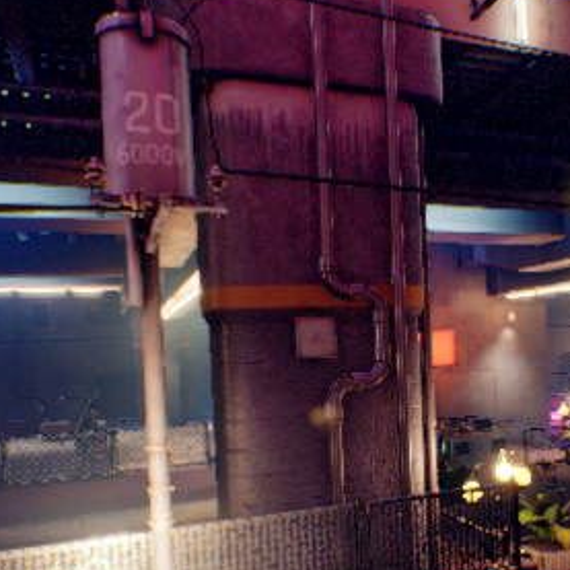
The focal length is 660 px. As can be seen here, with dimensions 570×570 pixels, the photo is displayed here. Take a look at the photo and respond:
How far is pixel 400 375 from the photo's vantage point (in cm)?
952

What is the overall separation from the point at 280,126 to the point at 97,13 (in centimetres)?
376

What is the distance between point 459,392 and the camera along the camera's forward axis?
1134 inches

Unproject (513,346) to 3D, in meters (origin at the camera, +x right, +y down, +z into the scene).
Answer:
(10.89, 2.95, 29.74)

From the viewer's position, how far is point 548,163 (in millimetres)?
15374

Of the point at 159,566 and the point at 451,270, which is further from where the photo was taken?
the point at 451,270

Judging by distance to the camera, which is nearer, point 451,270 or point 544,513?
point 544,513

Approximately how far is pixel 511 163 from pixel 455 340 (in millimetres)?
15104

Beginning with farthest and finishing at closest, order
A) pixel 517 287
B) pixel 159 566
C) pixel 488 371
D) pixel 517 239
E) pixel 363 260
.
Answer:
pixel 488 371
pixel 517 287
pixel 517 239
pixel 363 260
pixel 159 566

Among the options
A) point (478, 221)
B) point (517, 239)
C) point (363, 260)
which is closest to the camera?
point (363, 260)

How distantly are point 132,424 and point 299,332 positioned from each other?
127 ft

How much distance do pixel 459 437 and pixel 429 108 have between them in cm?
1267

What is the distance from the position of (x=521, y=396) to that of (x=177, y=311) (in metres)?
16.9

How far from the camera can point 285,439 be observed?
9.33 m

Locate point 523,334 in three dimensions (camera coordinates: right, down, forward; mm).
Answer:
(11457, 2382, 29940)

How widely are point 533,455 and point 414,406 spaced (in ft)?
46.0

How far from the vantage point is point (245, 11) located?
9.76 metres

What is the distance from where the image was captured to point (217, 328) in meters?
9.79

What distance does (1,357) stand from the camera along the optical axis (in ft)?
162

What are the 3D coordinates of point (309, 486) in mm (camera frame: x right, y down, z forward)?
(395, 2952, 9330)

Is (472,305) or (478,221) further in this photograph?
(472,305)

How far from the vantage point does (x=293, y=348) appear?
374 inches

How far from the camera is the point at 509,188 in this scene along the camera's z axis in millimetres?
15464
